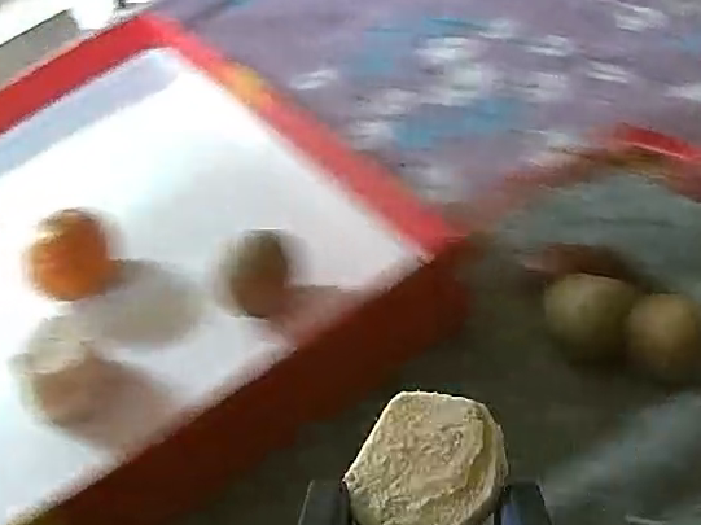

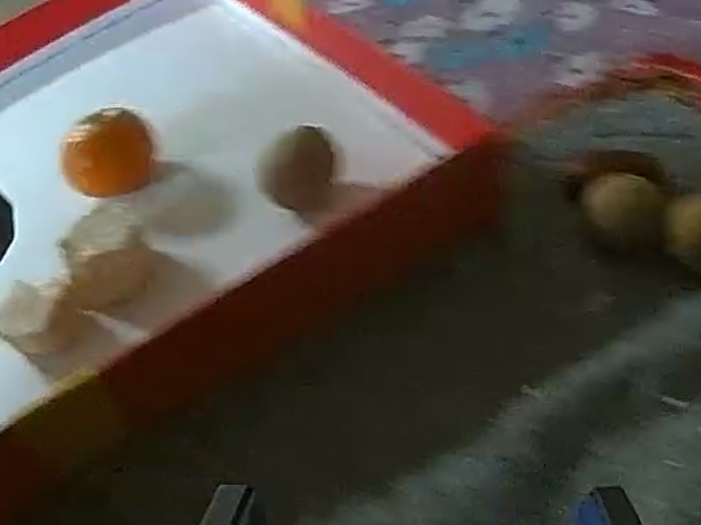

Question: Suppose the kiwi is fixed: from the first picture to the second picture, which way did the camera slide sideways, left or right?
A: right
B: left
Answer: A

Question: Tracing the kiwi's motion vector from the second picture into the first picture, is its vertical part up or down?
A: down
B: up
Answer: A

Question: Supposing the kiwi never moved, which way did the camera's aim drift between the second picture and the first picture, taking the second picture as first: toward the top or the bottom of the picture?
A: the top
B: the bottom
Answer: A

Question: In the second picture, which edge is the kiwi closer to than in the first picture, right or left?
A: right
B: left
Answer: B

